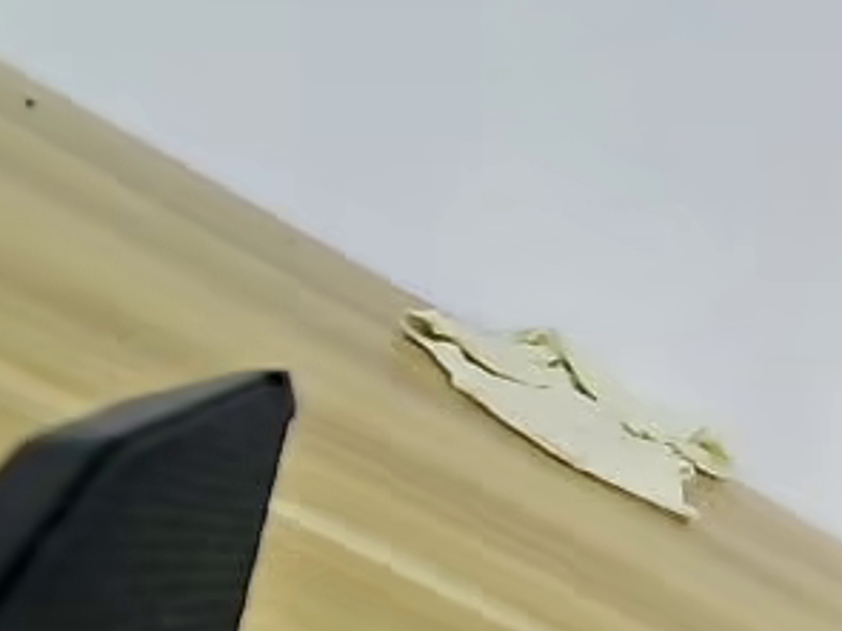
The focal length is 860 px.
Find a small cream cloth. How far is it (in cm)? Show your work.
Pixel: (523, 378)
Endpoints: (423, 310), (690, 481)
Apparent size = sqrt((690 - 423)^2 + (481 - 310)^2) = 317 px
Physical size: about 21.4 cm
Depth = focal length * physical size / apparent size = 860 * 21.4 / 317 = 58.1 cm
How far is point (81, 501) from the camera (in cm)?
6.1
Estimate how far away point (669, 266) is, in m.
0.619
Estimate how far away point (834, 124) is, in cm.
59.6
